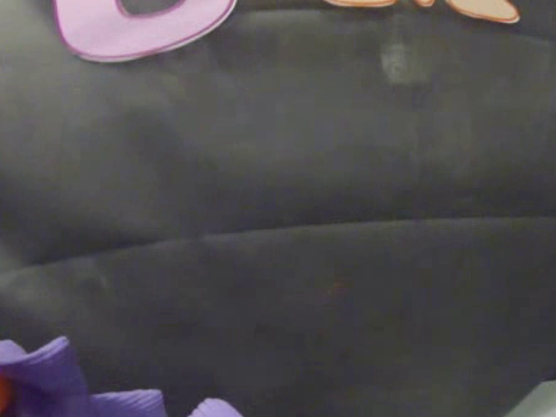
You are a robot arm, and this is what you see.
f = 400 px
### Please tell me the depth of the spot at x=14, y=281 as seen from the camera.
It's roughly 449 millimeters from the lens.

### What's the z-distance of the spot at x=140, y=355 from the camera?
I'd say 493 millimeters.

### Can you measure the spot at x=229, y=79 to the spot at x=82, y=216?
It comes to 271 millimeters.

